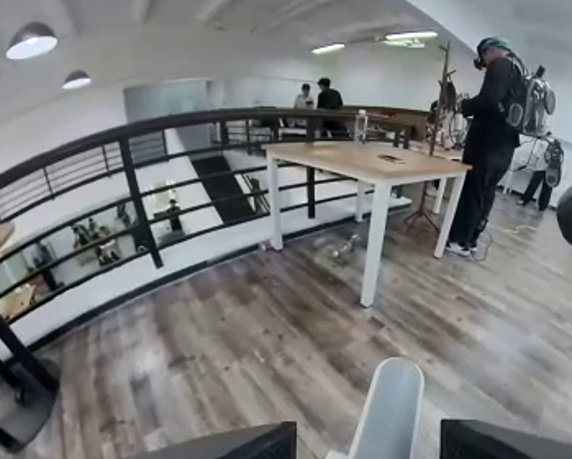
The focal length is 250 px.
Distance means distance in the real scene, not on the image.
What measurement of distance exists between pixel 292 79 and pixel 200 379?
22.813ft

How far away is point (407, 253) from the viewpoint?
5.869 ft

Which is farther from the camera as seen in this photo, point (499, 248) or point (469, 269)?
point (499, 248)

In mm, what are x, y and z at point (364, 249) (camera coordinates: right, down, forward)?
(597, 144, 1861)

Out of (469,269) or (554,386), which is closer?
(554,386)

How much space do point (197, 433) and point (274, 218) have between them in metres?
1.368

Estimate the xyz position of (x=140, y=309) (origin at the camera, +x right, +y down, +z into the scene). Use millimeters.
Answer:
(-917, 427, 1478)

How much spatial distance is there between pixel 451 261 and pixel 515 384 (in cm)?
114.2

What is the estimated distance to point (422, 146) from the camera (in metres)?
2.741

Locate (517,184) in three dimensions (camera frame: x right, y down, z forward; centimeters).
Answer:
(465.5, -132.3, 388.5)

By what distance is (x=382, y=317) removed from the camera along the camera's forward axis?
1189mm

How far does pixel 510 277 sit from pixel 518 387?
1.106m

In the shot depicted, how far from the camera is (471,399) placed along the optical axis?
652mm

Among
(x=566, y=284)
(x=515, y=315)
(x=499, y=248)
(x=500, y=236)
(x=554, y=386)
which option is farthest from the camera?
(x=500, y=236)

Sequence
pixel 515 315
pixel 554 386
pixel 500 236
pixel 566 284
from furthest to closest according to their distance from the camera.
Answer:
pixel 500 236
pixel 566 284
pixel 515 315
pixel 554 386

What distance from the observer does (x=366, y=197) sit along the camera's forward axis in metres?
2.664

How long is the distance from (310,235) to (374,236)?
105.1 centimetres

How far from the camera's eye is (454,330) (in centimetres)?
101.6

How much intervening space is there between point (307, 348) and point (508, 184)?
5.634 meters

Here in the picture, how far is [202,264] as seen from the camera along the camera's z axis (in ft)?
5.831

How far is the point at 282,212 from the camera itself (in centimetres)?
230.3

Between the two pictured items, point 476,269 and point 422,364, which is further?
point 476,269

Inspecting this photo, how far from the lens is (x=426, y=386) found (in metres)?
0.767
